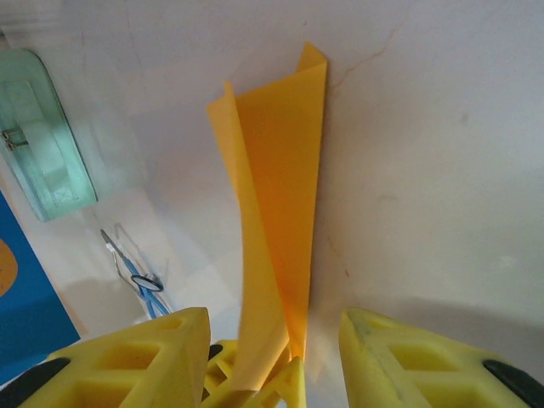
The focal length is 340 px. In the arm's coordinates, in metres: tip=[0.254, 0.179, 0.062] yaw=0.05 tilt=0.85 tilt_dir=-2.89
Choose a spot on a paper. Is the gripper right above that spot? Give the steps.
Paper: pixel (267, 127)
Going straight down, the gripper lands at: (381, 242)
Error right in the image ≈ -0.060 m
Error up in the image ≈ 0.027 m
Image right, in the arm's axes = (cos(yaw), sin(yaw)) = (cos(0.05), sin(0.05)) = (0.999, 0.050)
Image up, in the arm's axes = (-sin(yaw), cos(yaw)) = (-0.050, 0.999)
Move = error right · image right + error up · image up = -0.060 · (0.999, 0.050) + 0.027 · (-0.050, 0.999) = (-0.061, 0.024) m
Goal = tip + move = (0.254, 0.179) + (-0.061, 0.024) = (0.193, 0.203) m
Distance to move = √((-0.061)² + 0.024²) = 0.066 m
Lined up (within 0.02 m)? 0.066 ≥ 0.02, so no
